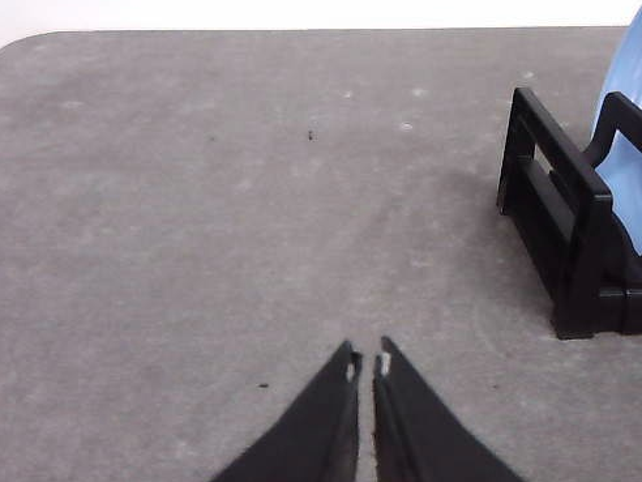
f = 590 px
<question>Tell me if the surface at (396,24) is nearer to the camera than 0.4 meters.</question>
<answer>No.</answer>
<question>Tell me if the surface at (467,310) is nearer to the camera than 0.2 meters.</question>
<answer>No.</answer>
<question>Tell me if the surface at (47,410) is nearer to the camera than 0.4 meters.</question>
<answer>Yes.</answer>
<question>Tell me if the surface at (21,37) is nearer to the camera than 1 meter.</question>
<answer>Yes.</answer>
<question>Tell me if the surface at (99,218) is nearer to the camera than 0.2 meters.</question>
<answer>No.</answer>
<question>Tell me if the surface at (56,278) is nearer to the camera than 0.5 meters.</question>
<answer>Yes.</answer>
